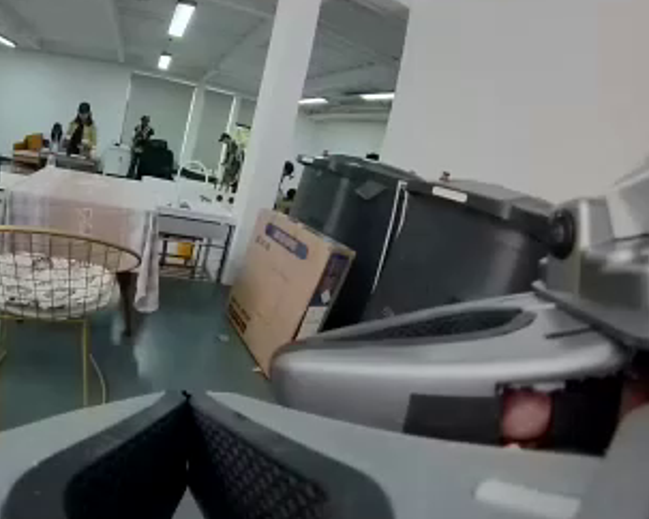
the spot at [225, 262] z-depth: 2.23 m
the spot at [225, 378] vs the chair at pixel [46, 277] nearer: the chair at pixel [46, 277]
the spot at [151, 322] camera range: 1.50 m
the spot at [116, 350] observed depth: 1.19 m
